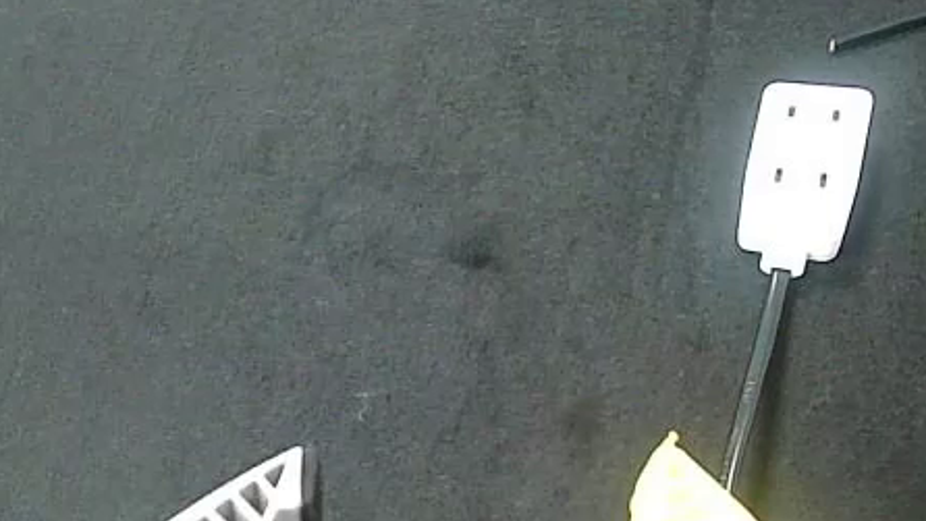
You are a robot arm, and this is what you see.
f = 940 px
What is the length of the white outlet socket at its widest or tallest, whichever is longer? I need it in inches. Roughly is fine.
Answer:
about 2 inches
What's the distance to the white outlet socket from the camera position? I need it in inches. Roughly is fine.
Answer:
about 11 inches
